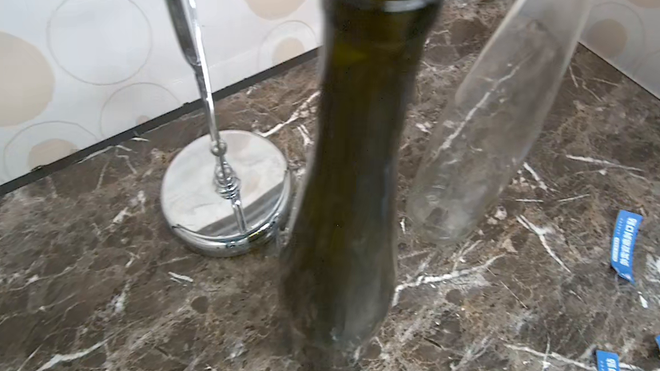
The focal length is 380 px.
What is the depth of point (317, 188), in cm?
14.2
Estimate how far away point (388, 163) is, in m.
0.129
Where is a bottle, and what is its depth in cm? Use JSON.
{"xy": [496, 111], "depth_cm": 26.7}
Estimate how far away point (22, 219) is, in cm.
41.5
